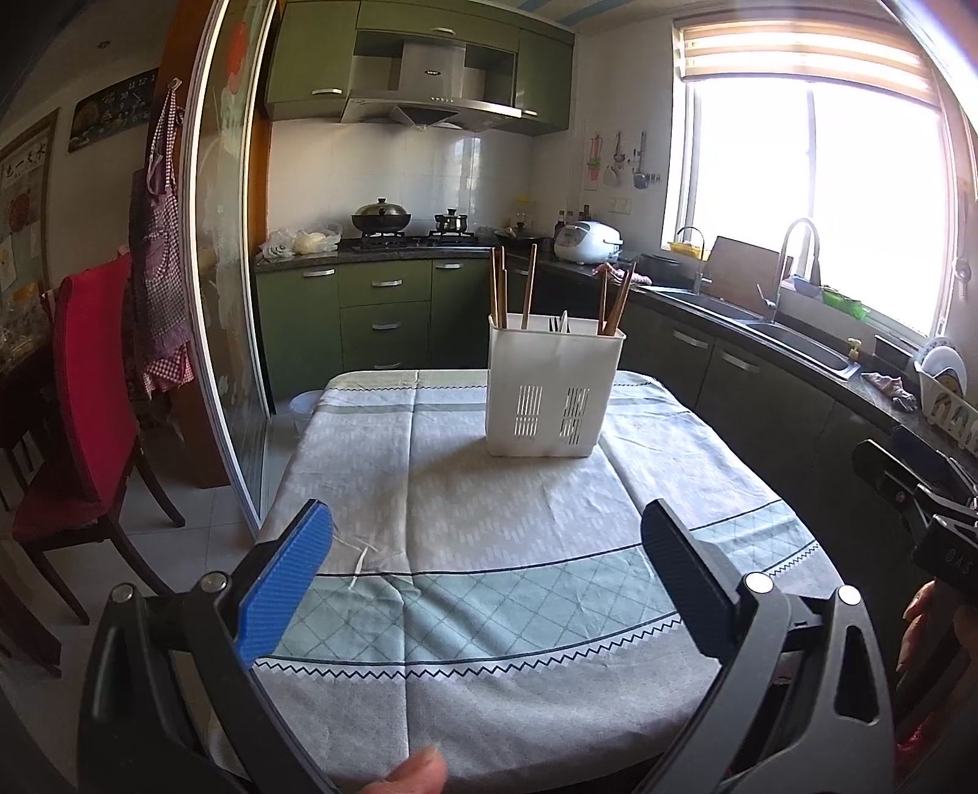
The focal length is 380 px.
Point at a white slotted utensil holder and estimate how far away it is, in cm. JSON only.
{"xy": [554, 391], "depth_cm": 40.6}
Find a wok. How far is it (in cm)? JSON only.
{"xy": [381, 214], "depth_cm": 166.5}
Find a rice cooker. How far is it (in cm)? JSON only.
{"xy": [587, 242], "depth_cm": 160.4}
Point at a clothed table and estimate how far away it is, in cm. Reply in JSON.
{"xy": [489, 550], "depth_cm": 32.0}
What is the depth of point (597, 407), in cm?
41.9
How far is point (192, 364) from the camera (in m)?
1.027
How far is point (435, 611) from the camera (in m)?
0.258
